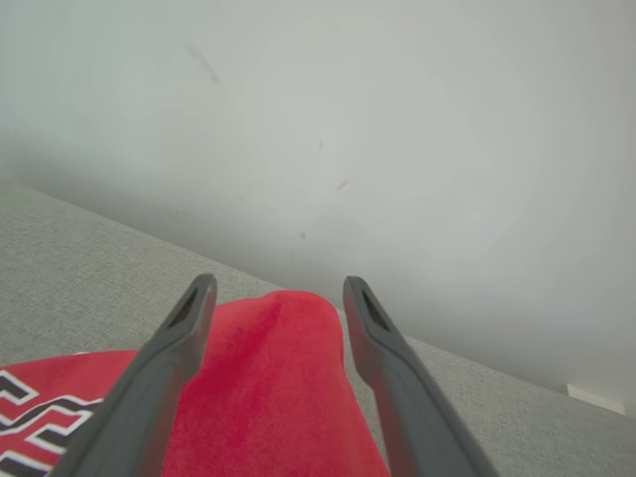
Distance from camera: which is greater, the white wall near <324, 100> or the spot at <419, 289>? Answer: The spot at <419, 289>
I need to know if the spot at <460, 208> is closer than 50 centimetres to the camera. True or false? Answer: True
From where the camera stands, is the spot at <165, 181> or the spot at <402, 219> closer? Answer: The spot at <402, 219>
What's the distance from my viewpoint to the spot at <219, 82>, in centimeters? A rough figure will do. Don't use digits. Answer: Twenty-nine centimetres
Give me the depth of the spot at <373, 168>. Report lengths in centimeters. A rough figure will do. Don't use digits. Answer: Thirty centimetres
